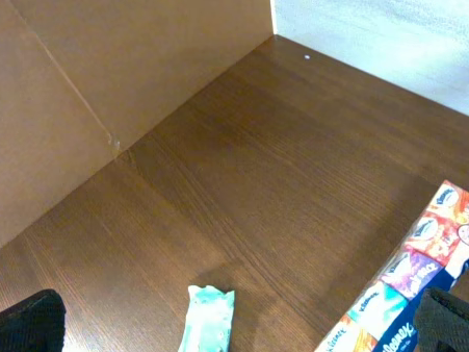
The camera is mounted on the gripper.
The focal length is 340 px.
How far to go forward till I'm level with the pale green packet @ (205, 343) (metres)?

0.194 m

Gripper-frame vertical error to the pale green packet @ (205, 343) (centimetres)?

down 25.3 cm

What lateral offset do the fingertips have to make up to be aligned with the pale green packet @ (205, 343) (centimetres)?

left 5.4 cm

